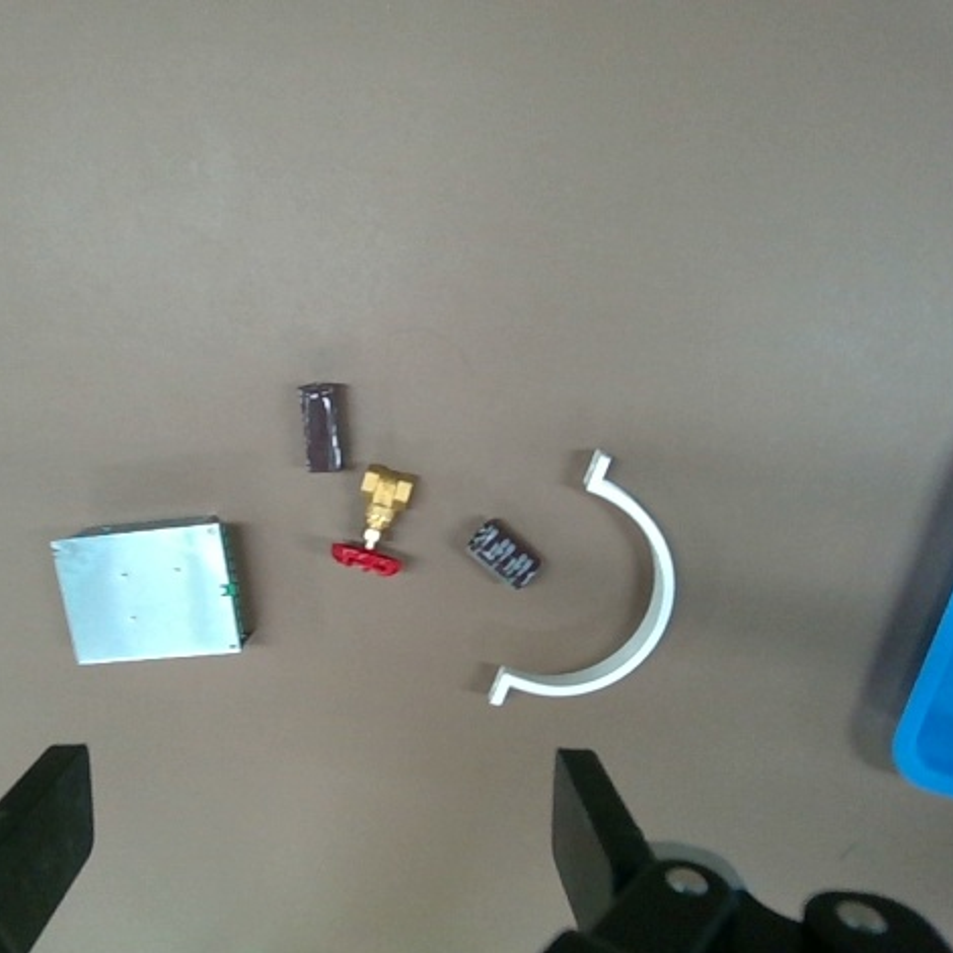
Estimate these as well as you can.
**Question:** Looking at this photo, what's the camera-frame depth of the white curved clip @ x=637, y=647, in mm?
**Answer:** approx. 562 mm

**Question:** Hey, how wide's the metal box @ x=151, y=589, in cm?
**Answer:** approx. 13.6 cm

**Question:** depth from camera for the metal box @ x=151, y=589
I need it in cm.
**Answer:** approx. 57.8 cm

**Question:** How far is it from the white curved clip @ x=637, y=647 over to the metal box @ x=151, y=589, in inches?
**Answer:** approx. 14.0 in

